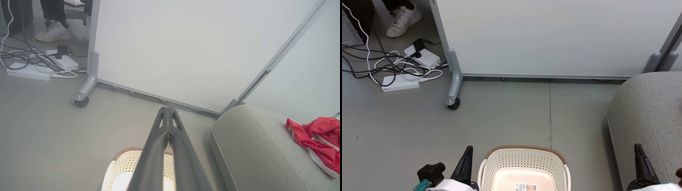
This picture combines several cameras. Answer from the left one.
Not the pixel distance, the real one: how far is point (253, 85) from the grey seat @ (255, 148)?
My estimate is 20.5 inches.
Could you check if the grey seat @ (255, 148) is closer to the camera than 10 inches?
No.
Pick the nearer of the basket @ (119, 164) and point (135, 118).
Pretty sure it's the basket @ (119, 164).
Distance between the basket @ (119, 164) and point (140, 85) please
They're about 17.5 inches apart.
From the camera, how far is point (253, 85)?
Approximately 33.3 inches.
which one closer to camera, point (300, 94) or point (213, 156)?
Point (213, 156).
